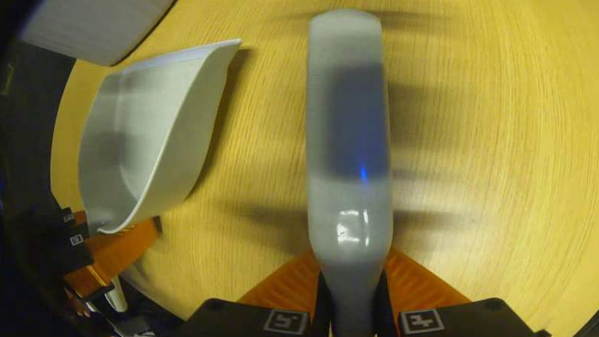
For this image, determine the depth of point (259,45).
[A] 6.8 inches
[B] 24.6 inches
[C] 12.9 inches

A

Next: point (359,185) or point (199,194), which is closer to the camera?
[A] point (199,194)
[B] point (359,185)

B

If you measured straight from point (426,42) to point (199,194) with a ruler, what would you get?
[A] 36.3 inches
[B] 8.5 inches
[C] 17.5 inches

B

I wonder if point (369,140) is further away from the camera than point (466,26).
[A] No
[B] Yes

A

Depth comparison between point (426,42) and point (358,166): which is farther?
[A] point (358,166)
[B] point (426,42)

B

Can you measure point (466,26) to point (259,45)?
[A] 6.4 inches
[B] 9.5 inches
[C] 4.4 inches
[D] 13.9 inches

A

